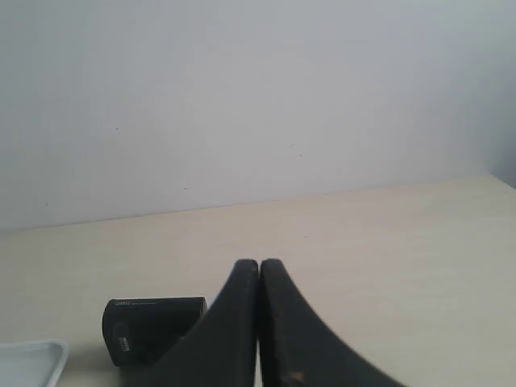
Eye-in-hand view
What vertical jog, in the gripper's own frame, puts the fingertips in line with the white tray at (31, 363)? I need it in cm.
Down by 24.8 centimetres.
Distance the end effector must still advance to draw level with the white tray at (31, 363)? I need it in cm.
21.7 centimetres.
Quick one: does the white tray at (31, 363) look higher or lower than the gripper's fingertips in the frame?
Lower.
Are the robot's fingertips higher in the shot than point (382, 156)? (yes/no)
No.
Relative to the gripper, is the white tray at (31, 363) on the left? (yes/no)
Yes.
